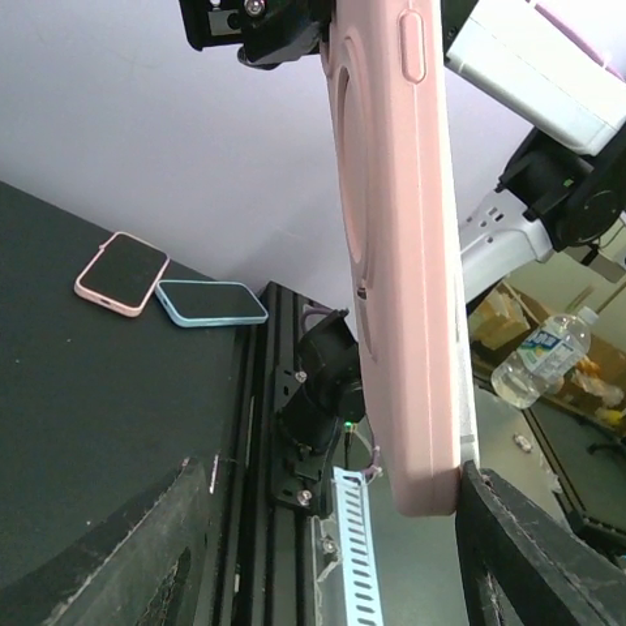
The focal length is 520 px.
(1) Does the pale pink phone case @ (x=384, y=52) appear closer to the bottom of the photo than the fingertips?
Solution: No.
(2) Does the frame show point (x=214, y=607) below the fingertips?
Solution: Yes.
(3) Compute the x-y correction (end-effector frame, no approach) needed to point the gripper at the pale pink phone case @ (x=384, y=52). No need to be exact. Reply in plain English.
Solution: Correction is 1 cm to the right and 7 cm up.
